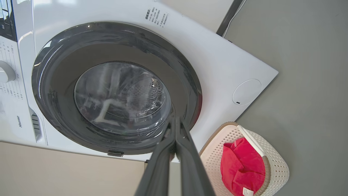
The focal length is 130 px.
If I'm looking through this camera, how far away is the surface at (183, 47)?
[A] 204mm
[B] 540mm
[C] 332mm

[C] 332mm

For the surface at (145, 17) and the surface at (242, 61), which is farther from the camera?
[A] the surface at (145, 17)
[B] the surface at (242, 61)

[B] the surface at (242, 61)

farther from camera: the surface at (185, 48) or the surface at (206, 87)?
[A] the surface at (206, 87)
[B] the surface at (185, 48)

[A] the surface at (206, 87)

